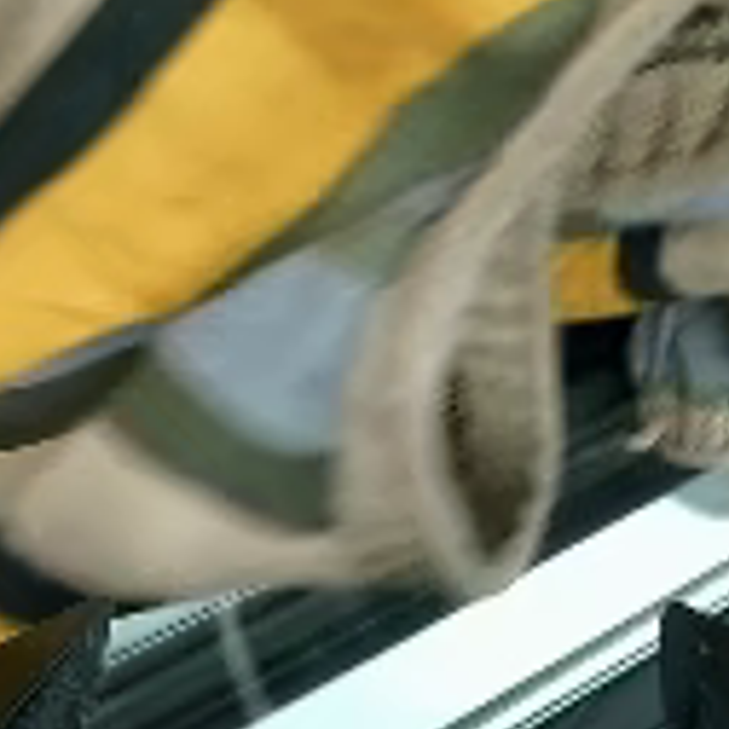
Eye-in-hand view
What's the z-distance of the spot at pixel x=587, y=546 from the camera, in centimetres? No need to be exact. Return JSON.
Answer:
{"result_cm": 43}
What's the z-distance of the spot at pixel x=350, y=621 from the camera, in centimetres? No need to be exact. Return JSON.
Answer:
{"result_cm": 39}
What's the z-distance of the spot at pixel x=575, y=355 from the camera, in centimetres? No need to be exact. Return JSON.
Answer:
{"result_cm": 43}
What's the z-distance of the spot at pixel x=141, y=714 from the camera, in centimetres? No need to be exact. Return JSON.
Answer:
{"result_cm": 37}
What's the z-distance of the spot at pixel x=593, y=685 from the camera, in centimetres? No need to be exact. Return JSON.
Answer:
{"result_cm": 42}
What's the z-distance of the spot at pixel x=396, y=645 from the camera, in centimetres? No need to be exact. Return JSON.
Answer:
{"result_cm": 40}
